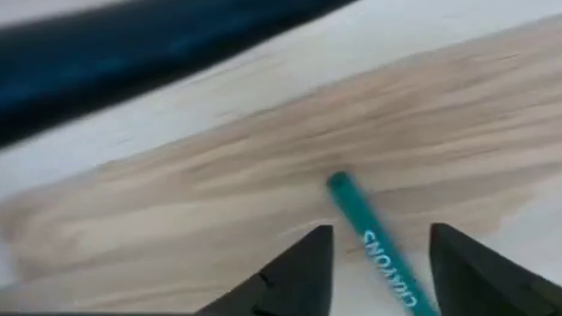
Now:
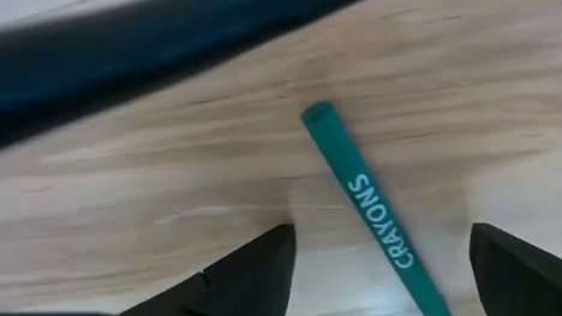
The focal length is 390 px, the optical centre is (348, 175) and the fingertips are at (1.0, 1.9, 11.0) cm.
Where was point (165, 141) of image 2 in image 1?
[280, 168]
